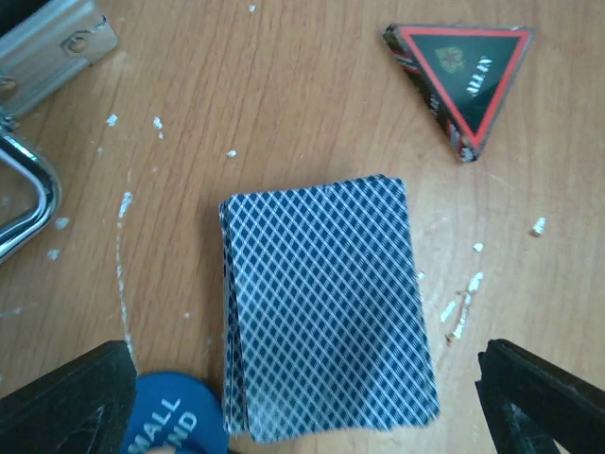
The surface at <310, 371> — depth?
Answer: ~0.126 meters
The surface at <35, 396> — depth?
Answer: ~0.064 meters
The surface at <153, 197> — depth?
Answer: ~0.147 meters
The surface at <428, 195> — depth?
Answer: ~0.162 meters
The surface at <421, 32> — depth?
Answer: ~0.156 meters
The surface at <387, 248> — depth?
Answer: ~0.130 meters
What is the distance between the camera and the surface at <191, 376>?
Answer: ~0.141 meters
